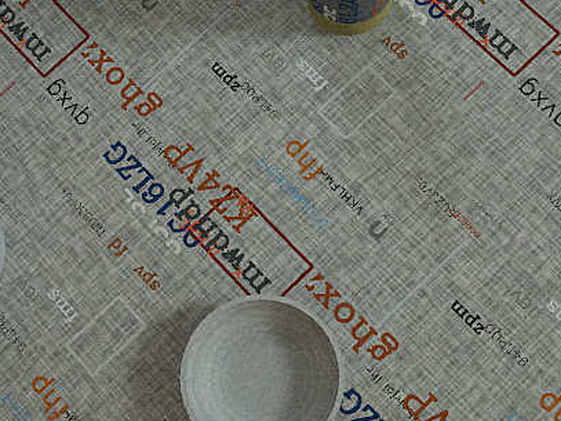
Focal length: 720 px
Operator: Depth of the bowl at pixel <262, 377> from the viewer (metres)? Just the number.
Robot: 0.395
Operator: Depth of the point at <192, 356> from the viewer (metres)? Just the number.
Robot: 0.384
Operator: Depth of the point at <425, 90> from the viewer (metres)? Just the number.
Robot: 0.432
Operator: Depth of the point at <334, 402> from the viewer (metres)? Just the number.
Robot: 0.372
